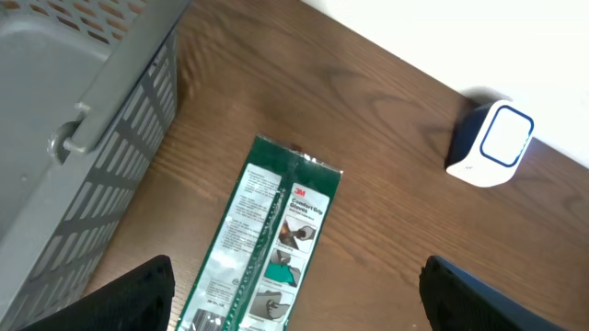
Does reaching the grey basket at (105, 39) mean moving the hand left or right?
left
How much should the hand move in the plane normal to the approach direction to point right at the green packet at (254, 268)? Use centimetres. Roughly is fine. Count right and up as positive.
-5, -22
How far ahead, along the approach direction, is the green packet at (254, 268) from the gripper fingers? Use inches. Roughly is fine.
9
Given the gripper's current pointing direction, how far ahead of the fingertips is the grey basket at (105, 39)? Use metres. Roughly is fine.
0.32
